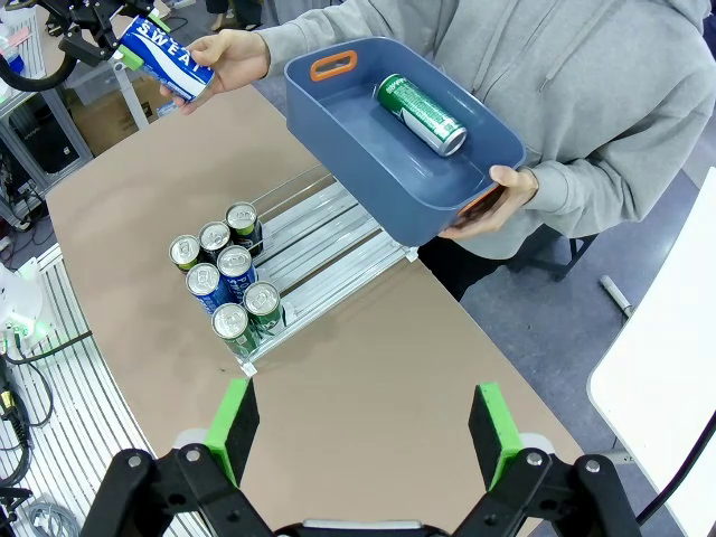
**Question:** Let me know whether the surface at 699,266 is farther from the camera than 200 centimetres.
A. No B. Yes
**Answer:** A

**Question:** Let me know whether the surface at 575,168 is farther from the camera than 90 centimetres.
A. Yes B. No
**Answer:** B

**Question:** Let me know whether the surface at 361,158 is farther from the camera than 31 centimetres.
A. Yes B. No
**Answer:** A

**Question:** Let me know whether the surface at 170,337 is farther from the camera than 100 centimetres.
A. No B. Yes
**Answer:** A

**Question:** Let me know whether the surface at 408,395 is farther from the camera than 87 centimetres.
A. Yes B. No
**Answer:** B

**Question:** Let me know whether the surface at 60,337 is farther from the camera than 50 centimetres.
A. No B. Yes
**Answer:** B

